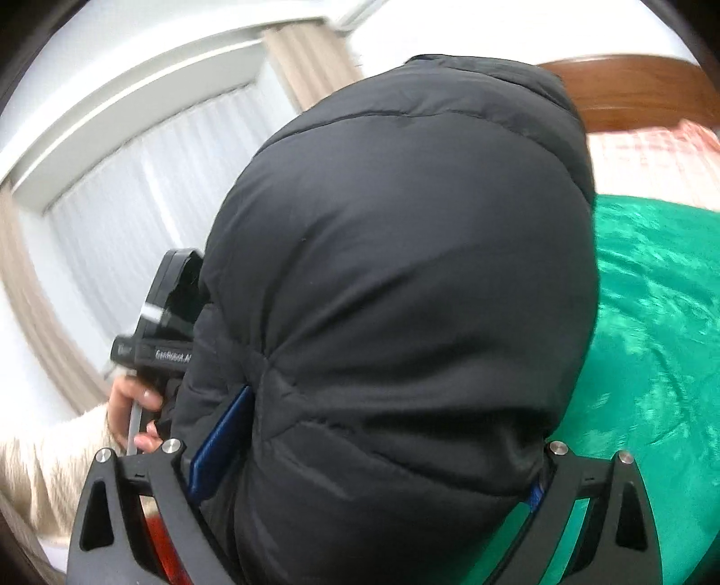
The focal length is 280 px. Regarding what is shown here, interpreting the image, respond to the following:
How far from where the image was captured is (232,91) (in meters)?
1.98

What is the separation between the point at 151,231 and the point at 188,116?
1.14 meters

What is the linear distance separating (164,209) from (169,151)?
54.9 cm

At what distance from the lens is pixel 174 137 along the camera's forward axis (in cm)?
177.0

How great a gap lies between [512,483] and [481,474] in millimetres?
12

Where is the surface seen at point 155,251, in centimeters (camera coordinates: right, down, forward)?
(-176.9, -43.6, 190.2)

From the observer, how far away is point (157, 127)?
64.00 inches

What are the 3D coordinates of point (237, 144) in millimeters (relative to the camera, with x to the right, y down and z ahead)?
(-1180, -1498, 2172)

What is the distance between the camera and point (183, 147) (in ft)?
6.09

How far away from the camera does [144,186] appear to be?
171.1 centimetres

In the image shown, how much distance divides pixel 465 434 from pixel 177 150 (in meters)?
2.80

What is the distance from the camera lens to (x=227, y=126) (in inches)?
81.19

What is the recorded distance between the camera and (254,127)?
222.9cm

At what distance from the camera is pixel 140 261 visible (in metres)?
1.83
